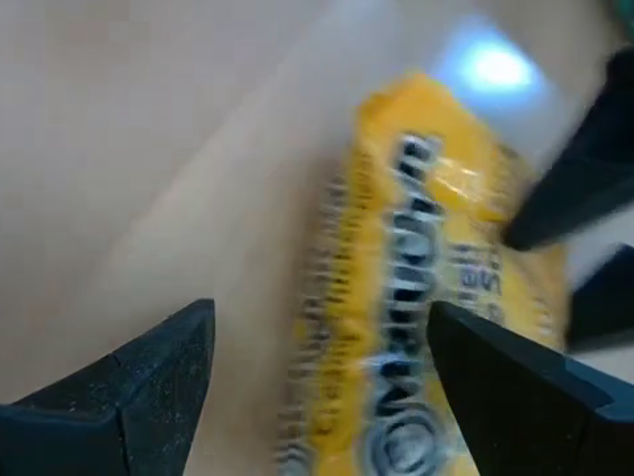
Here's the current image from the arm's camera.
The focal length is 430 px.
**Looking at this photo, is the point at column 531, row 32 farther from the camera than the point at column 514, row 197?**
yes

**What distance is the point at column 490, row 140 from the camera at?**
13.7 cm

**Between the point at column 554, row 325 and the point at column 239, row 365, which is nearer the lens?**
the point at column 239, row 365

